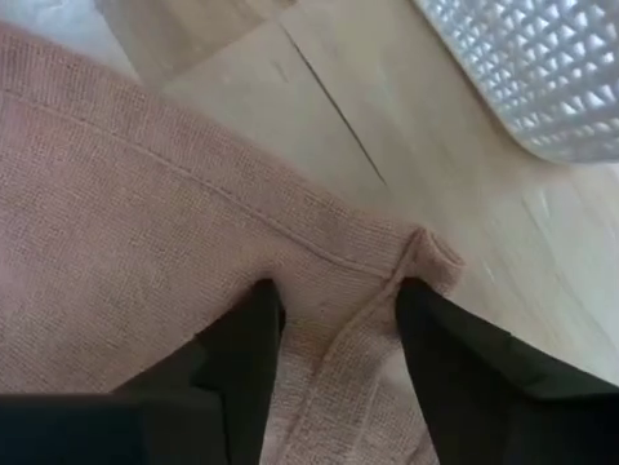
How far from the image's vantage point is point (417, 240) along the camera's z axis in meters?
0.090

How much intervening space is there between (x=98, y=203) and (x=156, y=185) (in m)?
0.013

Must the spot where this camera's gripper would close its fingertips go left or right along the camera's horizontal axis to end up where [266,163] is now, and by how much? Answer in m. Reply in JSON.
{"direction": "left", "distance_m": 0.020}

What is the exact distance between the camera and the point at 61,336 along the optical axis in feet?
0.300

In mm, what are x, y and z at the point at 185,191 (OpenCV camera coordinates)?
(-27, -9, 91)

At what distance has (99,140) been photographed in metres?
0.091

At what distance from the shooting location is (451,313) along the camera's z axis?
84mm

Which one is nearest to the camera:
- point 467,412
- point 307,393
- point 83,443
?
point 83,443

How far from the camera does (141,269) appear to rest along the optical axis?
0.091 metres

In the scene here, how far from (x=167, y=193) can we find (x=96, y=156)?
0.057ft

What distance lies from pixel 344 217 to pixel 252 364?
3.5 cm

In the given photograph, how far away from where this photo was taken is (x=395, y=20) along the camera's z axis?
0.294 feet

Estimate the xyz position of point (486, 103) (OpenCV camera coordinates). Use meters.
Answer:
(0.039, -0.028, 0.091)

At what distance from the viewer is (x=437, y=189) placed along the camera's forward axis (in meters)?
0.091

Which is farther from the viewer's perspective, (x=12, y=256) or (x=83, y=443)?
(x=12, y=256)

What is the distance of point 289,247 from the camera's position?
0.090m

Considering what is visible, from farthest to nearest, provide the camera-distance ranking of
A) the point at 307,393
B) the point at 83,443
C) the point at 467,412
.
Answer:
the point at 307,393, the point at 467,412, the point at 83,443

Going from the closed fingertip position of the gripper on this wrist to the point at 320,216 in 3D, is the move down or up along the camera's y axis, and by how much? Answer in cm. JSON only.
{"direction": "up", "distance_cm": 2.2}

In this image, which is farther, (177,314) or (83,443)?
(177,314)

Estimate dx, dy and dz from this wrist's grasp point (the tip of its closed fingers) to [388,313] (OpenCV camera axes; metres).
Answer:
(0.006, -0.001, -0.017)

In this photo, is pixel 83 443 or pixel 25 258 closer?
pixel 83 443

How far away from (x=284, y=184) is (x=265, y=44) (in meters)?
0.030

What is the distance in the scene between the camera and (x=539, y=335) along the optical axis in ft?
0.302

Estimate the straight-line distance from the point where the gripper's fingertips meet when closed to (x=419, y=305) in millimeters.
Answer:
22

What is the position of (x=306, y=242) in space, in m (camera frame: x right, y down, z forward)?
(-0.001, 0.002, 0.090)

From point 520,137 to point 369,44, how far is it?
3.8cm
